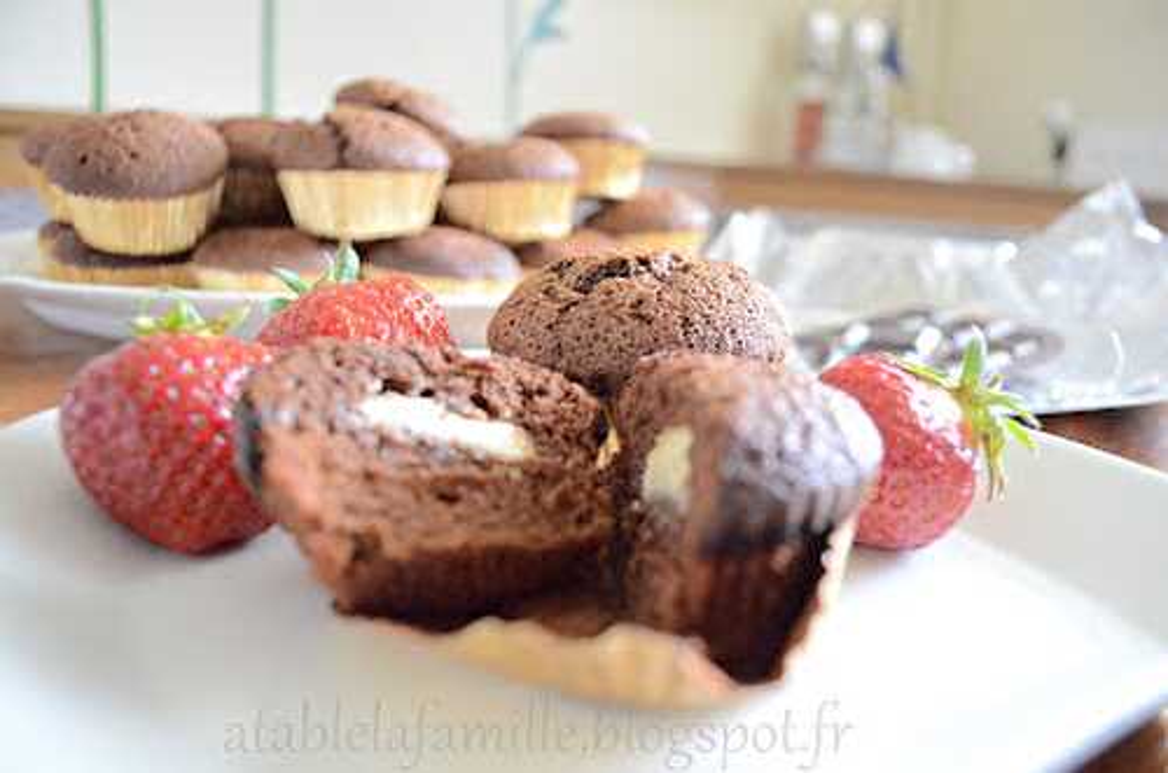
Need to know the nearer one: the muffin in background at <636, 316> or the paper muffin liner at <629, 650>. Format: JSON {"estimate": "paper muffin liner"}
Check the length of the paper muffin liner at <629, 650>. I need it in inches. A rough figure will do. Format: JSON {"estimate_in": 3}
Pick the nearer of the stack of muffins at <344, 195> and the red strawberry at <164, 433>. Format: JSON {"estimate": "red strawberry"}
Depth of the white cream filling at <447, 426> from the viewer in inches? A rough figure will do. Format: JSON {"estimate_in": 12}
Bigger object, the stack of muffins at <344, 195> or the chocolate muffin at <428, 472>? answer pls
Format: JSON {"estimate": "stack of muffins"}
